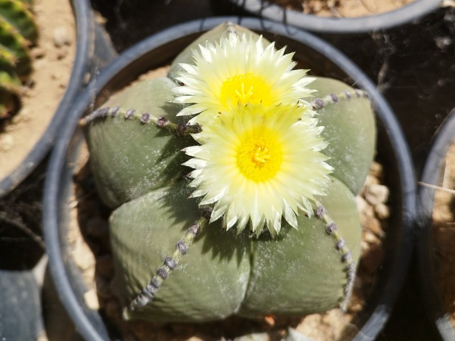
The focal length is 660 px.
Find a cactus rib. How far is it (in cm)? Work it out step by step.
Pixel: (141, 119)
Edges: (82, 118), (199, 128)
Size in the image = √((199 − 82)² + (128 − 118)²) = 117 px
True size ≈ 4.6 cm
Depth = focal length × true size ÷ size in the image = 660 × 4.6 ÷ 117 = 25.9 cm
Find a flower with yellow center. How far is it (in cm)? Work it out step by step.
Pixel: (260, 166)
Edges: (190, 185), (326, 144)
Size in the image = √((326 − 190)² + (185 − 144)²) = 142 px
True size ≈ 4.9 cm
Depth = focal length × true size ÷ size in the image = 660 × 4.9 ÷ 142 = 22.8 cm
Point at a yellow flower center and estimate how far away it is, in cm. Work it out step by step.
Pixel: (260, 155)
Edges: (253, 180), (267, 129)
Size in the image = √((267 − 253)² + (180 − 129)²) = 53 px
True size ≈ 1.8 cm
Depth = focal length × true size ÷ size in the image = 660 × 1.8 ÷ 53 = 22.4 cm
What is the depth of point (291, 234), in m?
0.250
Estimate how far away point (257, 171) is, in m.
0.228
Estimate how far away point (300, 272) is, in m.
0.253
